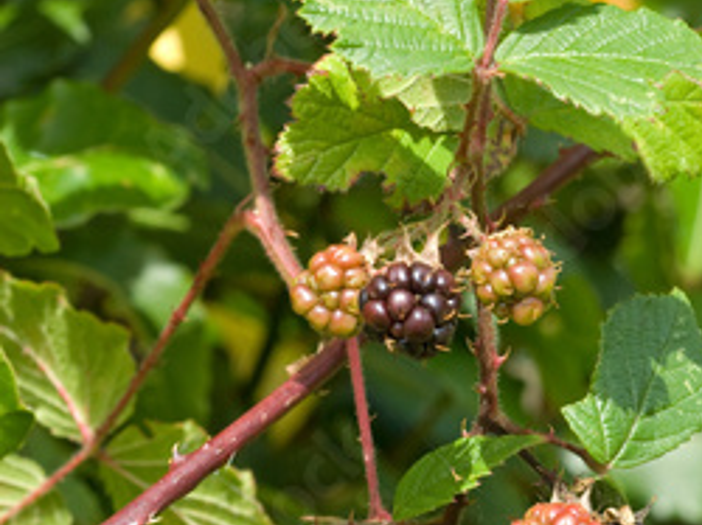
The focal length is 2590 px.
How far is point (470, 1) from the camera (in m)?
0.351
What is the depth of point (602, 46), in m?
0.346
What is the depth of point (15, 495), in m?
0.409
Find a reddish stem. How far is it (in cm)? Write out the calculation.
Pixel: (366, 433)
Edge pixels: (352, 338), (380, 520)
Span in pixels = √((380 - 352)² + (520 - 338)²) = 184 px
Actual span ≈ 2.5 cm
Distance from the camera = focal length × actual span / span in pixels = 2590 × 2.5 / 184 = 35.2 cm
